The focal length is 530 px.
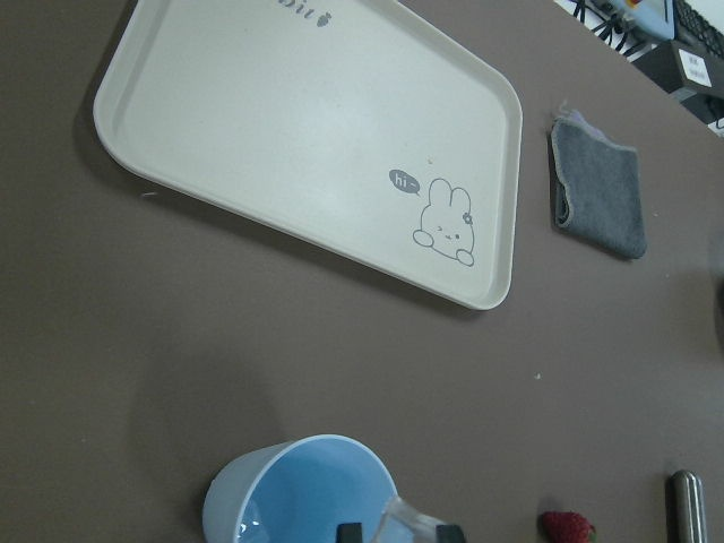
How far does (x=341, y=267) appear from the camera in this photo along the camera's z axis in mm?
347

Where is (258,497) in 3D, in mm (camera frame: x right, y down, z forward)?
(-55, 118, 280)

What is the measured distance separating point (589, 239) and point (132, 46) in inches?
15.95

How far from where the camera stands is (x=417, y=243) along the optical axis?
0.384 meters

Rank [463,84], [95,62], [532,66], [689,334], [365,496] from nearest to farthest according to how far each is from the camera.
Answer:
1. [365,496]
2. [95,62]
3. [463,84]
4. [532,66]
5. [689,334]

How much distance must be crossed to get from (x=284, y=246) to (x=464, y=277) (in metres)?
0.147

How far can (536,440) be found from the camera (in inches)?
15.85

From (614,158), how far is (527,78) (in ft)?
0.414

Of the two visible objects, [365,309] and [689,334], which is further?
[689,334]

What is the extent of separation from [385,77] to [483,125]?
0.337 ft

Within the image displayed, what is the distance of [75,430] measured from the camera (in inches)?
9.75

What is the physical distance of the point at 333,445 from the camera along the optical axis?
0.236 metres

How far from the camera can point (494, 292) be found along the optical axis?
1.340ft

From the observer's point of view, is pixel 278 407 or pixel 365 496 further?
pixel 278 407

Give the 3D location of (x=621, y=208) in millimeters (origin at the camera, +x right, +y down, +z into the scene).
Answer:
(257, -65, 522)

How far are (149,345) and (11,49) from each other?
170mm

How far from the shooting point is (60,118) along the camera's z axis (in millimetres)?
276

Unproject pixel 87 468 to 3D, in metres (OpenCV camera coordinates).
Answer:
(-0.129, 0.091, 0.246)

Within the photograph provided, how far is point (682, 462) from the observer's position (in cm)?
49.4

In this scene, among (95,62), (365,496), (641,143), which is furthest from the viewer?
(641,143)

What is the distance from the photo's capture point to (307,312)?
326mm

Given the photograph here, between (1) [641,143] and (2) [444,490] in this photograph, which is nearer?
(2) [444,490]

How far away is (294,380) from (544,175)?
314 millimetres
